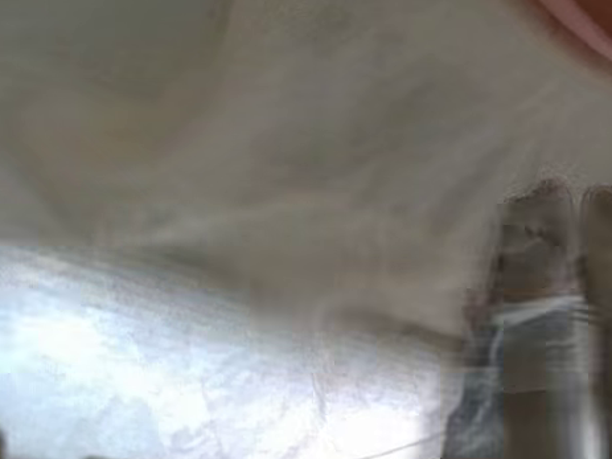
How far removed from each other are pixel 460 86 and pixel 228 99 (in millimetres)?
59

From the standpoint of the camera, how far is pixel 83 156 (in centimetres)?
22.9

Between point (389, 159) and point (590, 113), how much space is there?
0.194 feet

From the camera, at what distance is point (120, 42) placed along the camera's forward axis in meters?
0.21

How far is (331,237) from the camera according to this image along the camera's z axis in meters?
0.27

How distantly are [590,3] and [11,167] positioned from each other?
155mm

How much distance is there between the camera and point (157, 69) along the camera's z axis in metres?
0.21

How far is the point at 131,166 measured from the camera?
23.2 cm

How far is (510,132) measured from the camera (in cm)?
23.8

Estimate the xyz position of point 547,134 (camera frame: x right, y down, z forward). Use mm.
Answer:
(69, -28, 241)

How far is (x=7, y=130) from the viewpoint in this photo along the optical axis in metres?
0.22

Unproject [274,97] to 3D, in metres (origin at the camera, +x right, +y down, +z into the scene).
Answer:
(-0.007, -0.032, 0.219)

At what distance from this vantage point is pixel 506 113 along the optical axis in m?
0.23

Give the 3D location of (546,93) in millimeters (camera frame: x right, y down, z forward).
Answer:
(66, -38, 229)

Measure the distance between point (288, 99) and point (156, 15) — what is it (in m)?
0.04

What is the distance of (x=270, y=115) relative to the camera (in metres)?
0.22
